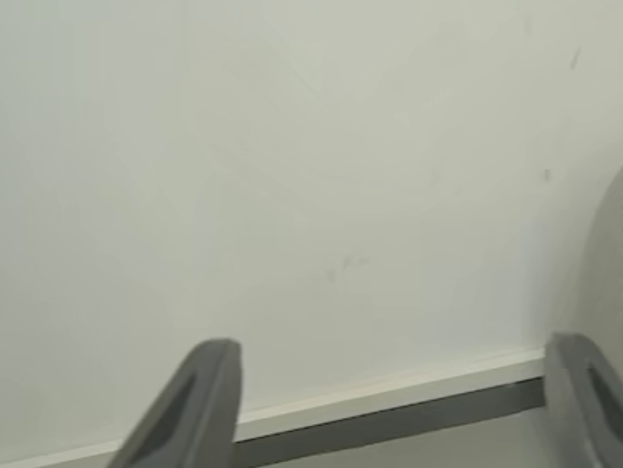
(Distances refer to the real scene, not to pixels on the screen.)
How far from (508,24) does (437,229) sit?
0.170 meters

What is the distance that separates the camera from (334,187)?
0.629 metres

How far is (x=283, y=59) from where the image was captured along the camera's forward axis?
59.0 centimetres

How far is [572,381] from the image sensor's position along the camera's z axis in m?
0.099

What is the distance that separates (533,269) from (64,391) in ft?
1.446

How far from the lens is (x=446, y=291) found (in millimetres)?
666

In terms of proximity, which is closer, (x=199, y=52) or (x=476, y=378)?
(x=199, y=52)

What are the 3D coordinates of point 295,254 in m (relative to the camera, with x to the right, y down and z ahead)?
(-0.012, 0.018, 0.657)

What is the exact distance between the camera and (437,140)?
61.0cm

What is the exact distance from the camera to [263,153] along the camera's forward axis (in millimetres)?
620

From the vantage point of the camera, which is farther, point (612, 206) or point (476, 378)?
point (476, 378)

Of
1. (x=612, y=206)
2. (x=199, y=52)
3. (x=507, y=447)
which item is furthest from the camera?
(x=507, y=447)

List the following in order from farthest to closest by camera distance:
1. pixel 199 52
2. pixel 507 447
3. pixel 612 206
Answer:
pixel 507 447
pixel 199 52
pixel 612 206

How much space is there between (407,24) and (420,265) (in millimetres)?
197

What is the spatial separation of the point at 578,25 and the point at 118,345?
467 mm

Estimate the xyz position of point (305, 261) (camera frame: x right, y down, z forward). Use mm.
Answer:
(-4, 25, 659)

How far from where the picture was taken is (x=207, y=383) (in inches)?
4.23

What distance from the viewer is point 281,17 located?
0.577 metres

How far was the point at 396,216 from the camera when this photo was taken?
638mm

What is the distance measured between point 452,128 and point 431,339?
19.7 cm

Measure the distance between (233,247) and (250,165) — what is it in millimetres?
74

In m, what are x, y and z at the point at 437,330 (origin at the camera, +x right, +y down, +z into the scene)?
(0.114, 0.087, 0.684)
